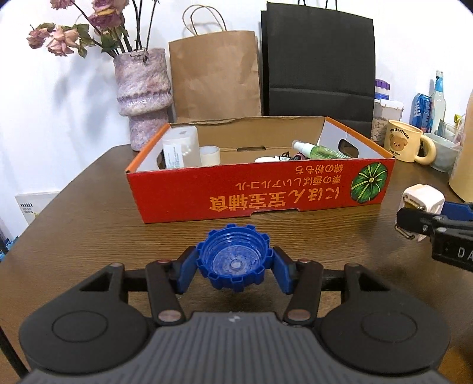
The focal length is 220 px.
How far apart are the black bag seen at (317, 53) and the orange-edged cardboard box seen at (239, 187) in real space, point to point? Round it.
Answer:
0.36 m
How far does the camera sit from the black bag seen at (317, 53)? Round it.
Answer:
0.36 m
Work out whether the blue screw cap or the orange-edged cardboard box is the more distant one.
Answer:
The orange-edged cardboard box
How far away does the brown paper bag seen at (214, 68) sit from the point where this was shot? Round it.
Answer:
0.43 m
Before I do anything, I need to know how wide the blue screw cap is. Round it.
Answer:
0.05 m
